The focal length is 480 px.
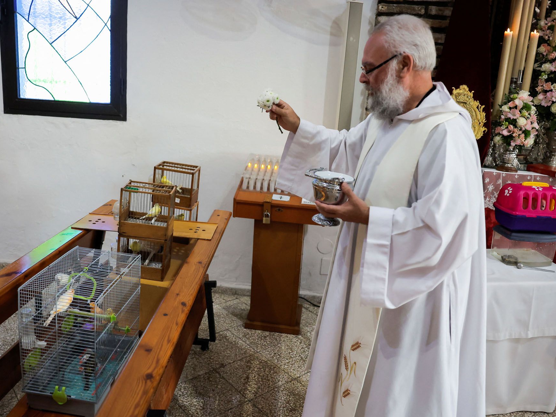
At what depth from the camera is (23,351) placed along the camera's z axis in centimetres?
167

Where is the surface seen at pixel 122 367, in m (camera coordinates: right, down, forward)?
(-0.58, 0.59, 1.81)

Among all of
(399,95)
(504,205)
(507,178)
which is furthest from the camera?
(507,178)

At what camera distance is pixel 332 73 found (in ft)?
12.5

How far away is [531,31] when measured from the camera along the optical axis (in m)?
3.80

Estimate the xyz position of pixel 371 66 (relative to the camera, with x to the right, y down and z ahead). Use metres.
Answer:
(0.36, -0.55, 1.87)

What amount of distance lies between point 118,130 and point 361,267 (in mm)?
2923

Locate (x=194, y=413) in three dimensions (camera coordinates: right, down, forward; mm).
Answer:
(-459, 1130, 2681)

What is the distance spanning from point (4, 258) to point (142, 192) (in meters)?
2.77

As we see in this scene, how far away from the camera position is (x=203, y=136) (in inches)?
157

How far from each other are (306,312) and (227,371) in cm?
108

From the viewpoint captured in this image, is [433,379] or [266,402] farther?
[266,402]

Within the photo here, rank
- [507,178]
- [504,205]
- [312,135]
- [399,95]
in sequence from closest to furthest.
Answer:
[399,95]
[312,135]
[504,205]
[507,178]

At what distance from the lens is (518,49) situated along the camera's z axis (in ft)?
11.6

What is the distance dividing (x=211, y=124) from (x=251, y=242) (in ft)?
3.45

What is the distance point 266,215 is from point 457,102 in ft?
5.18

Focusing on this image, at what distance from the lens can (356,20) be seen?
3.60m

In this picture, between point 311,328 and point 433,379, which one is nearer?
point 433,379

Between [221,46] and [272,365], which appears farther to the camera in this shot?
[221,46]

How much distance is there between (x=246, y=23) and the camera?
12.4 feet

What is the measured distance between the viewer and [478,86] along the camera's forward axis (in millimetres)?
3384

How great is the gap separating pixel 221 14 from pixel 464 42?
1.81 meters

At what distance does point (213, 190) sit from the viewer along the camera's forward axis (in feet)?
13.5
